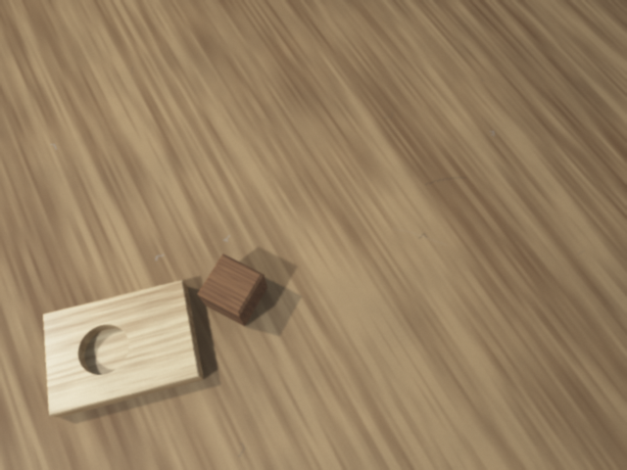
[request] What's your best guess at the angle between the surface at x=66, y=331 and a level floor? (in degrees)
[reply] 0
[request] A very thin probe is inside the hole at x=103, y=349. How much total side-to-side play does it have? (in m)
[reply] 0.024
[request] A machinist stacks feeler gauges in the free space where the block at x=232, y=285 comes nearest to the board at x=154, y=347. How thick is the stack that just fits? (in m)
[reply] 0.008
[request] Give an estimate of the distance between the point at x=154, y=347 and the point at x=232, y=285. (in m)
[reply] 0.048
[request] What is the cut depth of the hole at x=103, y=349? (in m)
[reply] 0.008
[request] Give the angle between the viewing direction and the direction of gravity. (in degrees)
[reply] 23
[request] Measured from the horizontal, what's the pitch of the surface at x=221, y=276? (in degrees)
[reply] 0
